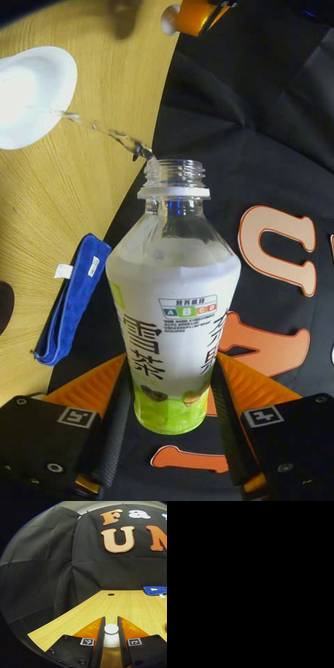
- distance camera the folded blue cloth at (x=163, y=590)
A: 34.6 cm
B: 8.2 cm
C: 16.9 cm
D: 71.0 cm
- A
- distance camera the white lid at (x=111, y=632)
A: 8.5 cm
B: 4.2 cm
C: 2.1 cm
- A
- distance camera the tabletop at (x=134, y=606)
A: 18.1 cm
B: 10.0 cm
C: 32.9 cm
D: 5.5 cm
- C
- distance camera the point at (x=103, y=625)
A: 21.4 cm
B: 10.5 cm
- B
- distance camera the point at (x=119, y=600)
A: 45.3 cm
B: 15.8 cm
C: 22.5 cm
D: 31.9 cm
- A
